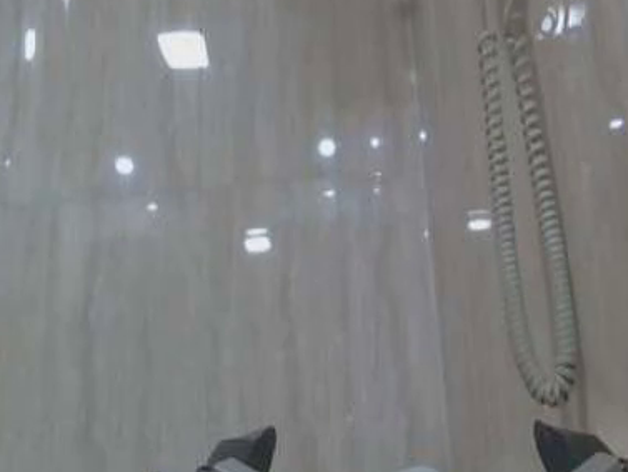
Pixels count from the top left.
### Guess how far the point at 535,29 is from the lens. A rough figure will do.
about 438 mm

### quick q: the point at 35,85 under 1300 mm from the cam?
yep

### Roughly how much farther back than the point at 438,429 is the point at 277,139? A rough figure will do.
about 132 mm

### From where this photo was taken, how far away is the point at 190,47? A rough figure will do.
about 916 mm

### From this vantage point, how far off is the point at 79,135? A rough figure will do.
about 896 mm

